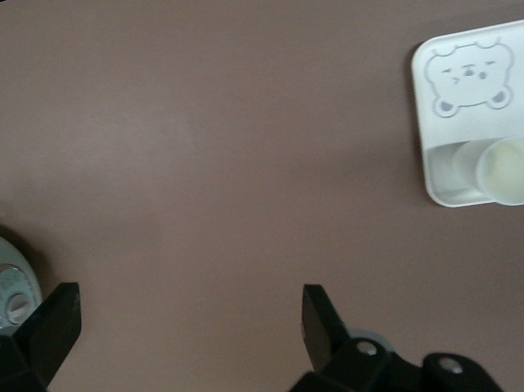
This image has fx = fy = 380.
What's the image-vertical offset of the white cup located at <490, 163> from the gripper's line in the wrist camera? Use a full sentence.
Aligning the fingers with the white cup located at <490, 163>, as seen in the wrist camera, takes a vertical move of 3.9 cm up.
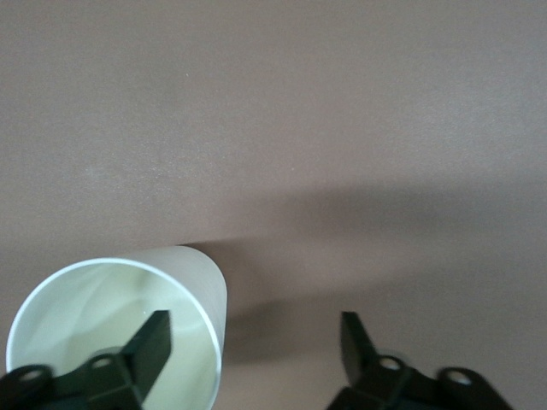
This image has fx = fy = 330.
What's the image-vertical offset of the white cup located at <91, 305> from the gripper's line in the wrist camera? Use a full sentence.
Aligning the fingers with the white cup located at <91, 305>, as seen in the wrist camera, takes a vertical move of 1.6 cm up.
